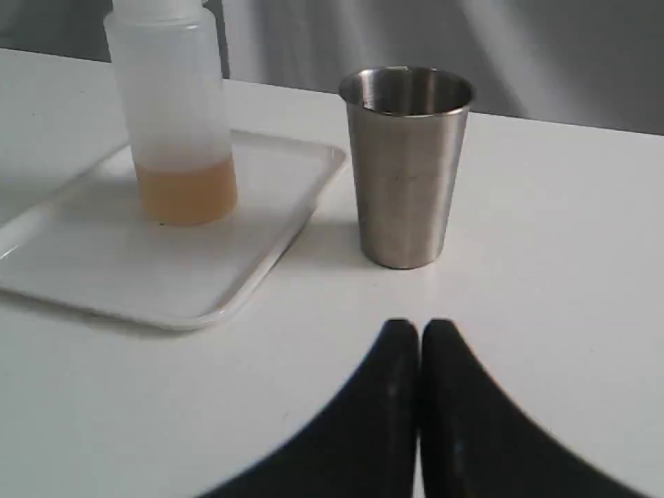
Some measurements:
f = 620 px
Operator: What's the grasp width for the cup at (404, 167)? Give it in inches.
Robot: 2.9 inches.
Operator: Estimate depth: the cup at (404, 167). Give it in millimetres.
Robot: 411 millimetres.
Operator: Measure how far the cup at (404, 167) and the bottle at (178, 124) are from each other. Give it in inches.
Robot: 6.5 inches.
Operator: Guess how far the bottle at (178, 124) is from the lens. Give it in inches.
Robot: 17.1 inches.
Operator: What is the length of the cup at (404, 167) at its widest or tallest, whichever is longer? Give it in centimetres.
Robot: 14.9 centimetres.
